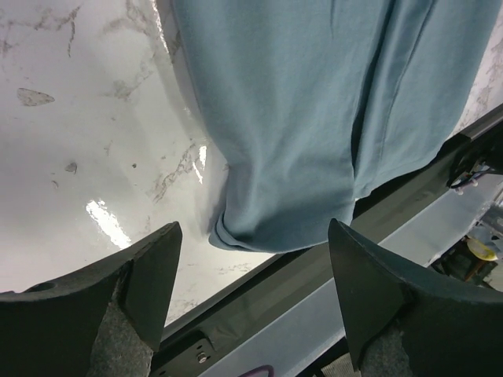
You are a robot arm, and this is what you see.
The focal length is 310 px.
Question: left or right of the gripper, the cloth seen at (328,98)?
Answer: right

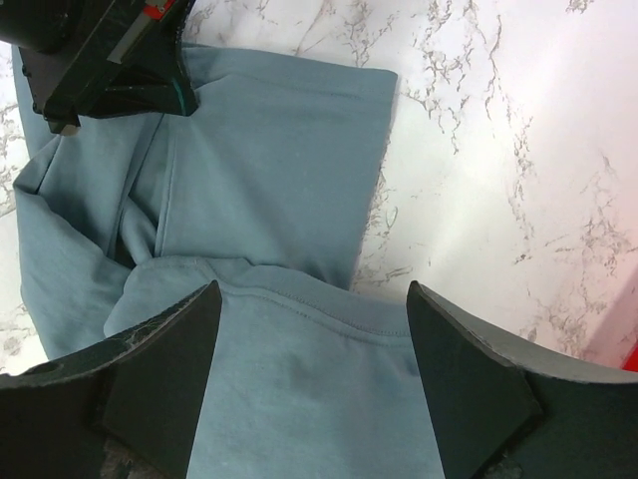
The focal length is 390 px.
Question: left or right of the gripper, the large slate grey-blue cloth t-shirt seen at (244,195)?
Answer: left

